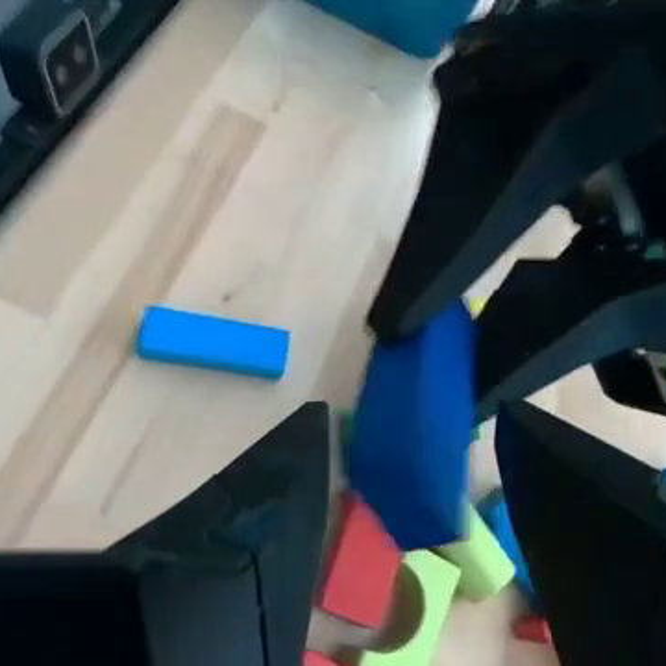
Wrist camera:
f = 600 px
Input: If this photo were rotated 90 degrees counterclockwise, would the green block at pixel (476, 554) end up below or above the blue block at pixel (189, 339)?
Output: above
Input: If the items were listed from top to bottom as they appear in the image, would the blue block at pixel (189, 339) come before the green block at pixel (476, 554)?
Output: yes
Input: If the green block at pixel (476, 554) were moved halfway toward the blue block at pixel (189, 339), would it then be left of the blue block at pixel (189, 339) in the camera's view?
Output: no
